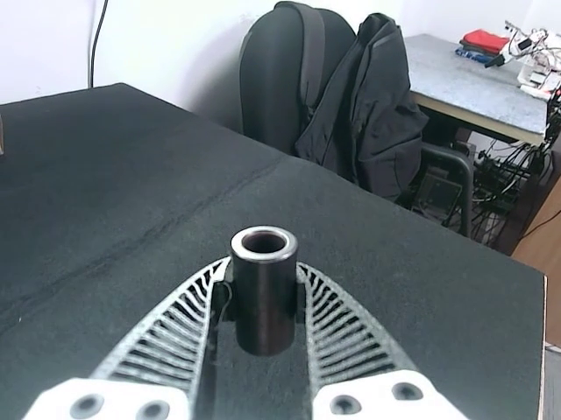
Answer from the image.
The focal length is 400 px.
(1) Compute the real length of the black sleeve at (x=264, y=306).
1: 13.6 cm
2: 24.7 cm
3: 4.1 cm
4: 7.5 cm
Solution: 3: 4.1 cm
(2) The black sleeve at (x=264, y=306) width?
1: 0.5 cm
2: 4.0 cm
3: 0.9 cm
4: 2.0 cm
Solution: 4: 2.0 cm
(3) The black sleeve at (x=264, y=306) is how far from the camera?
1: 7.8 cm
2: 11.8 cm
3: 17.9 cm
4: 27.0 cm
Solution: 2: 11.8 cm
